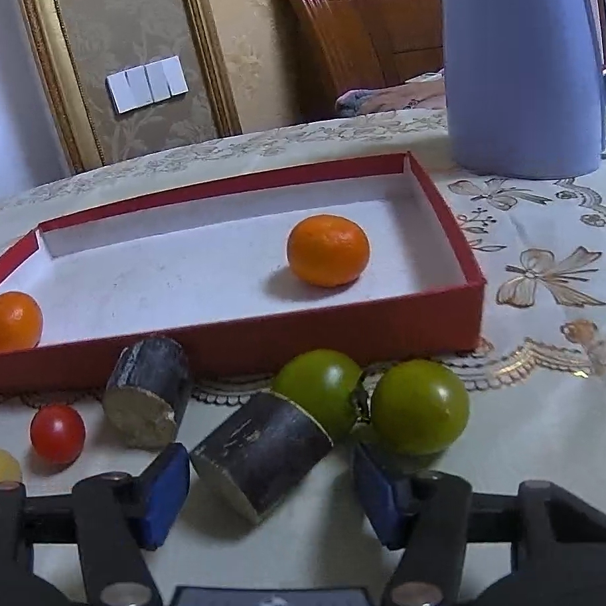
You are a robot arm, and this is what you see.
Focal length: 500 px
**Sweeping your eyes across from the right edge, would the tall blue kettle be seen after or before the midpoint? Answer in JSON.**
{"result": "before"}

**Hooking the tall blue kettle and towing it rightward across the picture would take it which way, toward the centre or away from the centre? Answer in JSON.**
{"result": "away from the centre"}

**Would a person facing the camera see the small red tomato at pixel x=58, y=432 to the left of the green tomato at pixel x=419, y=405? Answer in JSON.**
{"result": "no"}

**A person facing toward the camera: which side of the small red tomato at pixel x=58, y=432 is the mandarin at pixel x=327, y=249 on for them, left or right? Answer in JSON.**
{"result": "left"}

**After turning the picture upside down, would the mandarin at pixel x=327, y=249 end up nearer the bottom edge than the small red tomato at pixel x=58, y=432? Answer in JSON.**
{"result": "yes"}

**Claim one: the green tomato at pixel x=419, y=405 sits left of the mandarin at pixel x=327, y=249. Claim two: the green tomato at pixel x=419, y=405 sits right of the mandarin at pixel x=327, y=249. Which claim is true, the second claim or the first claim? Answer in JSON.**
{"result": "the second claim"}

